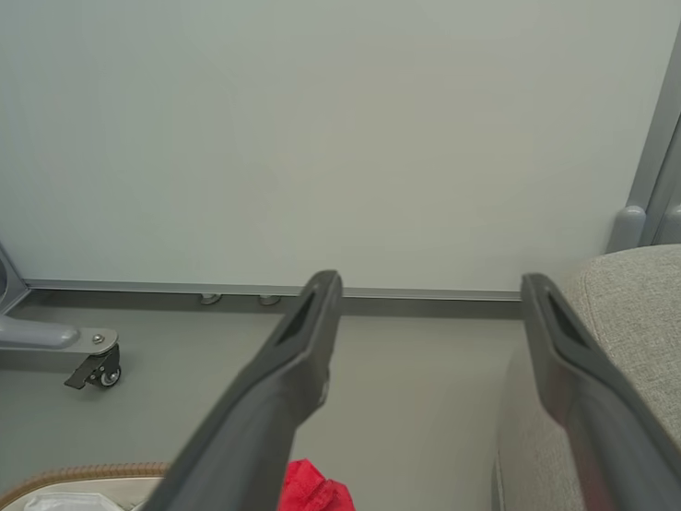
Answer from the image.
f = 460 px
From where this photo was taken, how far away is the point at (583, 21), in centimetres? 44.5cm
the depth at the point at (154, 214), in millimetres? 695mm
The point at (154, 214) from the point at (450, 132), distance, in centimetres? 43.7cm
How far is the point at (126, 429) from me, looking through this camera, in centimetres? 65.2cm
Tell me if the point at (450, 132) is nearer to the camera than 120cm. yes
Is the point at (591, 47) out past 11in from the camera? yes
